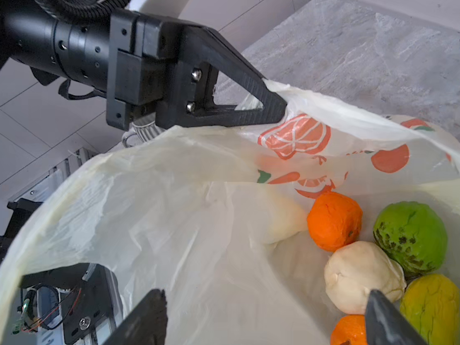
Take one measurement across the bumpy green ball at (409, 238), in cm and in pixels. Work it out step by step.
True size ≈ 6.3 cm
Opposite edges: (390, 257), (436, 214)
Apparent size = √((436 - 390)² + (257 - 214)²) = 63 px
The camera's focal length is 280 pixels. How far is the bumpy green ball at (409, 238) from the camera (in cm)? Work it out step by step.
Depth = focal length · true size / apparent size = 280 · 6.3 / 63 = 28.0 cm
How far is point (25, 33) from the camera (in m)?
0.186
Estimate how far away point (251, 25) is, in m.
0.763
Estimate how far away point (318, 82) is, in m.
0.572
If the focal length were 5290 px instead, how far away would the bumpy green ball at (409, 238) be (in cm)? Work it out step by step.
Depth = focal length · true size / apparent size = 5290 · 6.3 / 63 = 529.0 cm
